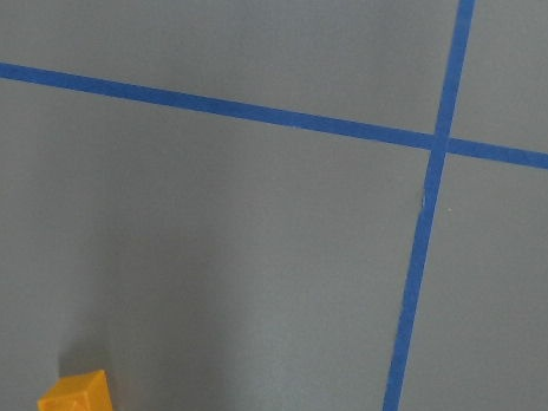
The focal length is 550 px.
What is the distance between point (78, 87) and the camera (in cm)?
34.9

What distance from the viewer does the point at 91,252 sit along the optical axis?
1.168ft

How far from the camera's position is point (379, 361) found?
364mm

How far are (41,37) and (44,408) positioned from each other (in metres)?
0.233

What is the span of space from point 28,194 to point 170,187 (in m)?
0.094

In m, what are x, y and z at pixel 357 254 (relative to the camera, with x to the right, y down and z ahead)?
(0.054, 0.032, 0.360)

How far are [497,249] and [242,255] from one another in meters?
0.165

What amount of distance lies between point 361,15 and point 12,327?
0.308 meters

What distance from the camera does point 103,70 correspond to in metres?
0.349

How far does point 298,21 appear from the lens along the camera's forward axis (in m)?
0.350

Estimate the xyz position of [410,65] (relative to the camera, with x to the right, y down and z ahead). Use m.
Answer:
(0.088, -0.090, 0.353)

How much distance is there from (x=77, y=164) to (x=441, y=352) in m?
0.268

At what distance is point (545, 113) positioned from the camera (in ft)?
1.171

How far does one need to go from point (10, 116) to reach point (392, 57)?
0.829 feet

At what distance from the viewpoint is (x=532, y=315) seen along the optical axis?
36.5 centimetres

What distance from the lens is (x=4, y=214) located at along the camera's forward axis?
35.3cm

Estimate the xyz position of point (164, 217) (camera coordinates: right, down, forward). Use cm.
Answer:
(-7.2, 0.8, 35.6)

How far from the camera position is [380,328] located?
1.191ft
